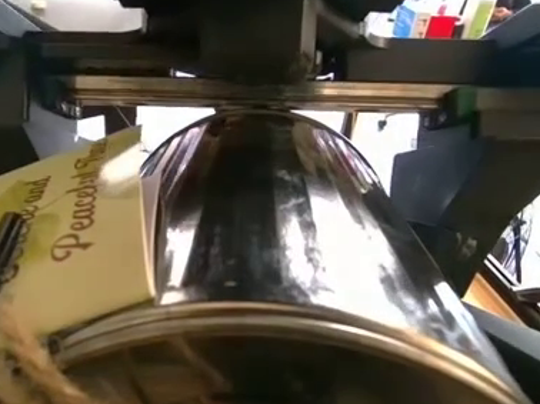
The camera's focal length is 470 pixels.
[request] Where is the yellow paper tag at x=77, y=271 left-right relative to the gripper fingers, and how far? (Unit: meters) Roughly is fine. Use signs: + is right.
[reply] -0.03
